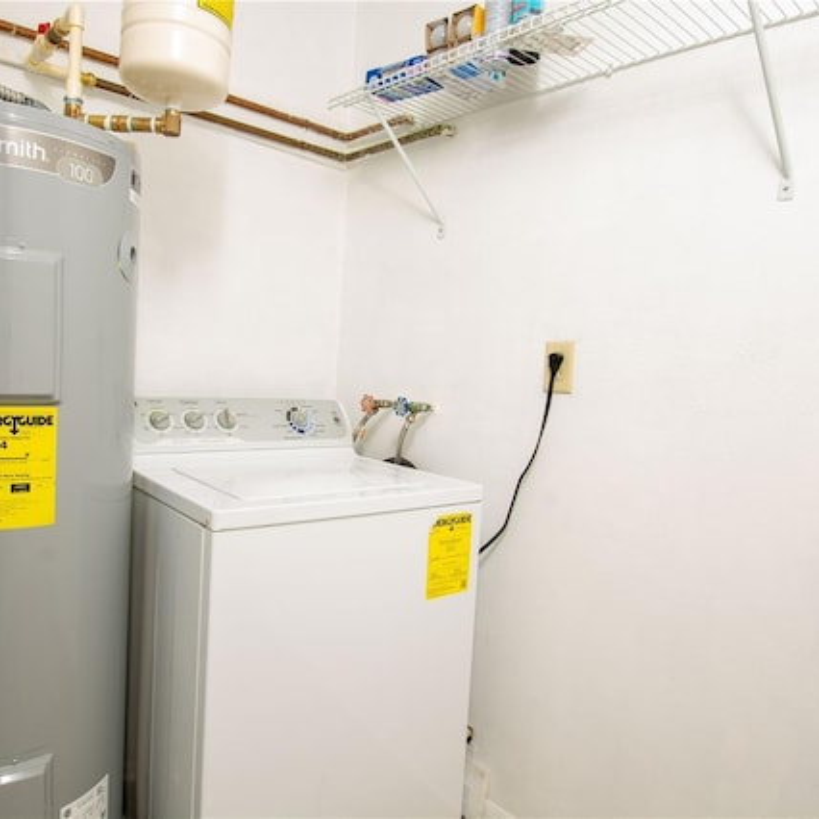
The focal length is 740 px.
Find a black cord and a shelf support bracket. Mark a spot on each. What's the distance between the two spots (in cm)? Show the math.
Black cord: at (535, 450), depth ≈ 178.3 cm
Shelf support bracket: at (410, 168), depth ≈ 193.1 cm
Difference in the image plane ≈ 78.0 cm
Depth difference = 193.1 − 178.3 = 14.8 cm
Straight-line distance = √(difference in the image plane² + depth difference²) = √(78.0² + 14.8²) = 79.4 cm
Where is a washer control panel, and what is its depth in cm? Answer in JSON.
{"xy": [239, 423], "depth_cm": 194.5}
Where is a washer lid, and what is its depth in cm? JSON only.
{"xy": [293, 489], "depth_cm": 153.8}
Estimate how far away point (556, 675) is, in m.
1.739
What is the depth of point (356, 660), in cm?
152.4
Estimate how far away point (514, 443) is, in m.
1.838
